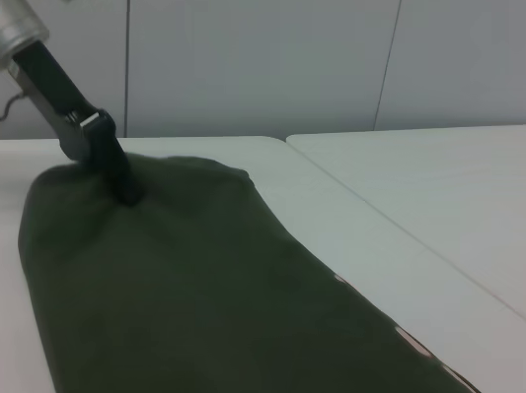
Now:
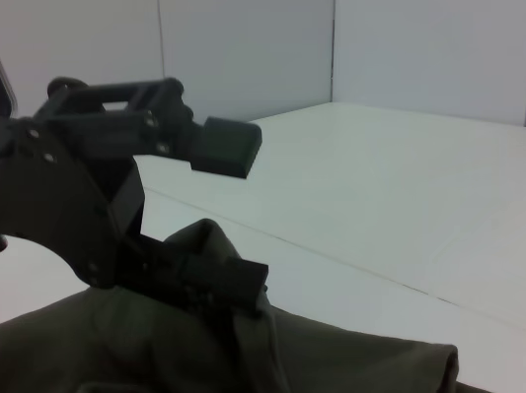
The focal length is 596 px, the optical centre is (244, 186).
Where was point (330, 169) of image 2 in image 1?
out of view
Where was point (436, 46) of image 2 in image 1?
out of view
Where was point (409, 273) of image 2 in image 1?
out of view
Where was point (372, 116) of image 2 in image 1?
out of view
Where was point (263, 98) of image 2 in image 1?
[492, 103]
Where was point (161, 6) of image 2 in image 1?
out of view
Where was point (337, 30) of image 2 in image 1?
out of view
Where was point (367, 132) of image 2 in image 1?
out of view
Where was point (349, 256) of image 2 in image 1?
out of view
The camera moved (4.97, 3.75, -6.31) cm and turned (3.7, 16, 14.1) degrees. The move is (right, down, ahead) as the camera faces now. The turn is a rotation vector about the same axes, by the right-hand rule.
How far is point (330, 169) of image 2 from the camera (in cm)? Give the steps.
Match in image 1: out of view, so can't triangulate
Depth by eye ≈ 81.1 cm
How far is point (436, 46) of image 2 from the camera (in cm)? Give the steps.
Match in image 1: out of view, so can't triangulate
Depth by eye ≈ 107.3 cm
